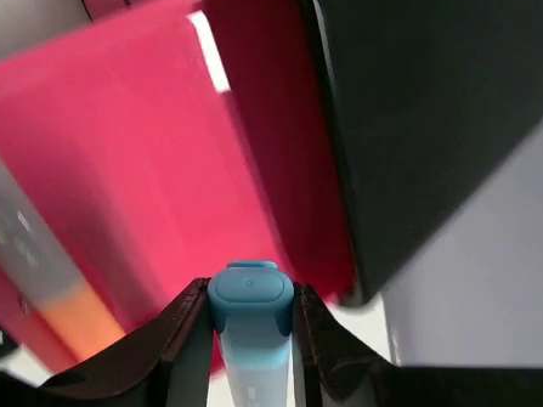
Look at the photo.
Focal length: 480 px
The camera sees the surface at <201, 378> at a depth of 11.0 cm.
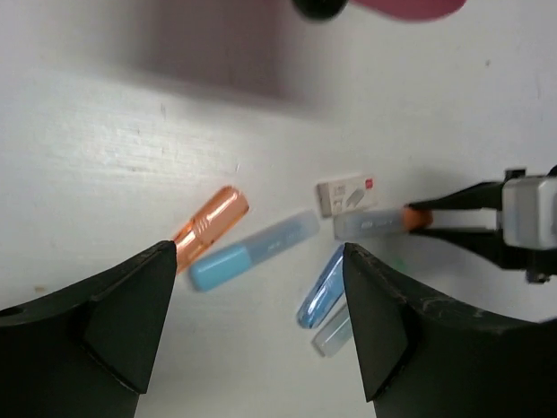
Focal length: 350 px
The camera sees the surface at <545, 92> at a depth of 50.0 cm.
